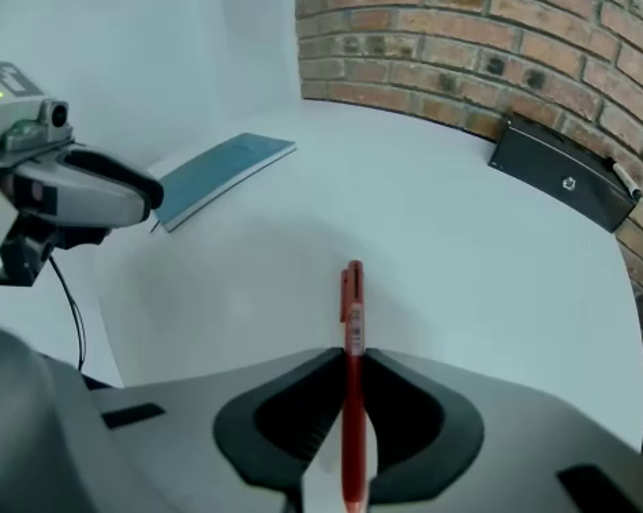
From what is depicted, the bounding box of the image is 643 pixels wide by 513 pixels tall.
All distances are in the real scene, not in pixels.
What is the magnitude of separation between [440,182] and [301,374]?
0.252 metres

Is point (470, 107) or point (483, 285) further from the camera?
point (470, 107)

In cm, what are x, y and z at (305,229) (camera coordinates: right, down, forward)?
(-1.6, -2.5, 19.7)

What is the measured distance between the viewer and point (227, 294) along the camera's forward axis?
167 mm

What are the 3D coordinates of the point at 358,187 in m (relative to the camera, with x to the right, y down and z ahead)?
(0.041, -0.079, 0.226)

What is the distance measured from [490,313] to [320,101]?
0.630 m

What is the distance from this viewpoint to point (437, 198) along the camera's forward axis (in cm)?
20.2

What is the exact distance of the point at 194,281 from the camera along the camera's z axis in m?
0.178

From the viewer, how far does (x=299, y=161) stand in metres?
0.278

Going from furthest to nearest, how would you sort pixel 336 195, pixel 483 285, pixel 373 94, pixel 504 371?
pixel 373 94
pixel 336 195
pixel 483 285
pixel 504 371

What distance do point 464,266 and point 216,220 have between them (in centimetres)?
25.4

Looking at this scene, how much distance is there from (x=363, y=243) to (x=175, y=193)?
0.259m

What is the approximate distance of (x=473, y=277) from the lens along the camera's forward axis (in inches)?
5.50

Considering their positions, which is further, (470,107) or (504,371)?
(470,107)

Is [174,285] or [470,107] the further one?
[470,107]

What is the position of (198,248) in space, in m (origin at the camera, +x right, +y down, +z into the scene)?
(-0.126, -0.007, 0.202)

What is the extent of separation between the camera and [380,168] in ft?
0.814

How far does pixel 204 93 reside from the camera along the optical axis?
15.02 inches

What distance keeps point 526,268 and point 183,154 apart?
0.579 meters

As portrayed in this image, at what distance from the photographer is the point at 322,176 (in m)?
0.248

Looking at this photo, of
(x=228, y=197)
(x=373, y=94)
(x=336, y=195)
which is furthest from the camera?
(x=373, y=94)

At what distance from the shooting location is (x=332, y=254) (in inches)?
6.86

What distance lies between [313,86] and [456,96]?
39.4 cm
